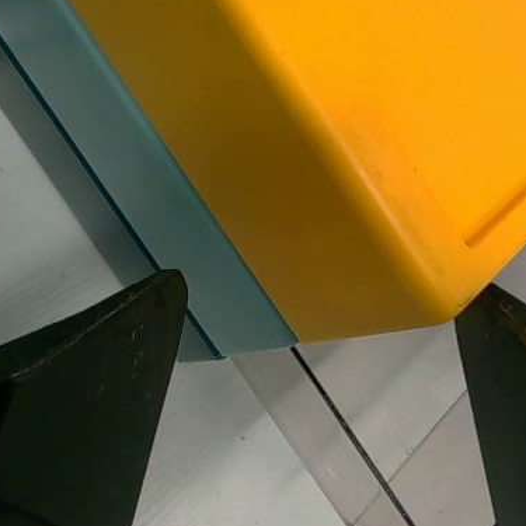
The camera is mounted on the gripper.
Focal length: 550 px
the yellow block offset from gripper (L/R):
17 mm to the right
